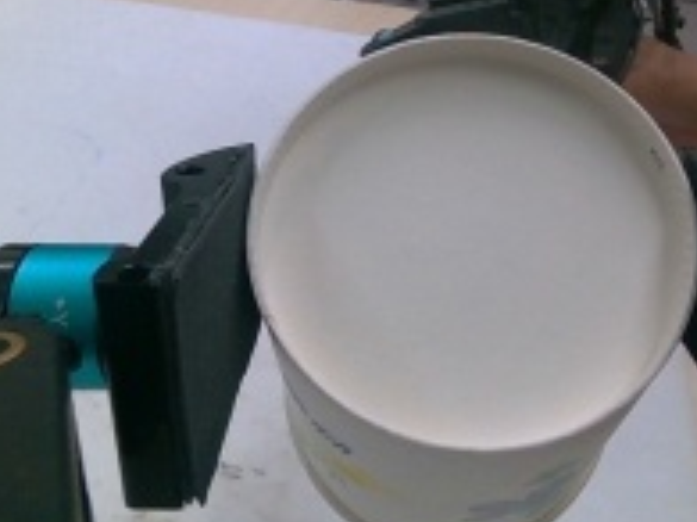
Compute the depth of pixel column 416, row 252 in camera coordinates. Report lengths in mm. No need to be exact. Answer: 83
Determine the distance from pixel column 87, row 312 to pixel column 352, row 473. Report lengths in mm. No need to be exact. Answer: 34
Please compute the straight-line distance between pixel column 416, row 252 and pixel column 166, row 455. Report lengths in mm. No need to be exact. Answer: 32
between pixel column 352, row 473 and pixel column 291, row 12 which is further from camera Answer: pixel column 291, row 12
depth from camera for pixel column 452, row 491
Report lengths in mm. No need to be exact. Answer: 83
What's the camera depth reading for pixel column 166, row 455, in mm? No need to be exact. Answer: 79
